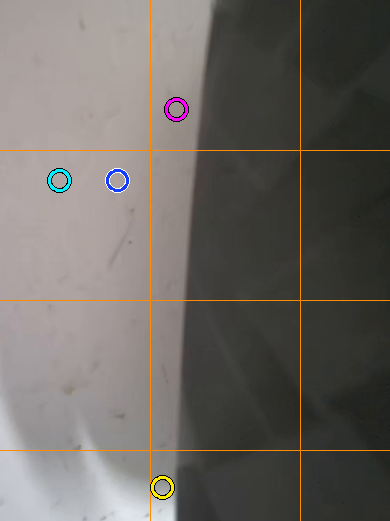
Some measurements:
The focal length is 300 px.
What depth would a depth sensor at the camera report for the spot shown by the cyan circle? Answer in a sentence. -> The camera is separated from the spot shown by the cyan circle by 3.0 inches.
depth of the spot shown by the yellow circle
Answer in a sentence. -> Seen from the camera, the spot shown by the yellow circle lies at a depth of 3.9 inches.
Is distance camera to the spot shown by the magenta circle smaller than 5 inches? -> yep
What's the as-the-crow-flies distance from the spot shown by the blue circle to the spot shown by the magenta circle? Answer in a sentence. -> The vector from the spot shown by the blue circle to the spot shown by the magenta circle has a length of 1.0 inches.
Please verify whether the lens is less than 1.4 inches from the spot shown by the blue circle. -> nope
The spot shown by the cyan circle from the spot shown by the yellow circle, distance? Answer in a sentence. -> As the crow flies, the spot shown by the cyan circle to the spot shown by the yellow circle is 3.9 inches.
